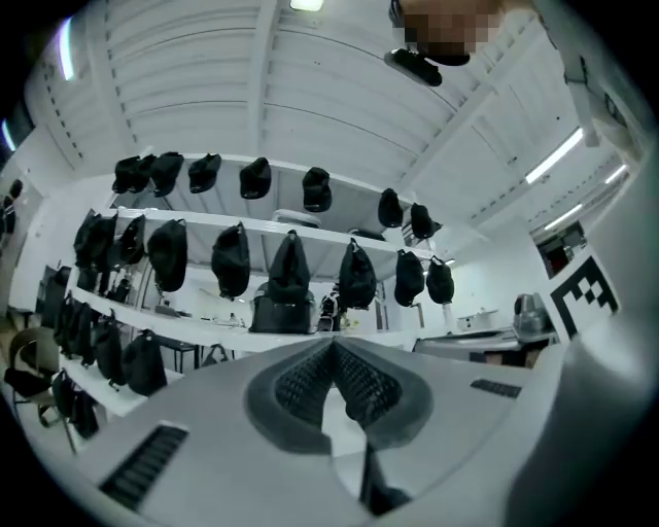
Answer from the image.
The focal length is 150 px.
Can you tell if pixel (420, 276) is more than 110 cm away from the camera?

No

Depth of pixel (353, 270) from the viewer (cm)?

55.3 cm

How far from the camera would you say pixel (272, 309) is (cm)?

64.3 cm

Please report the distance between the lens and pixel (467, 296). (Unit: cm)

334.5 cm

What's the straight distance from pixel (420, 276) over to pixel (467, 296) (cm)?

442.5 cm

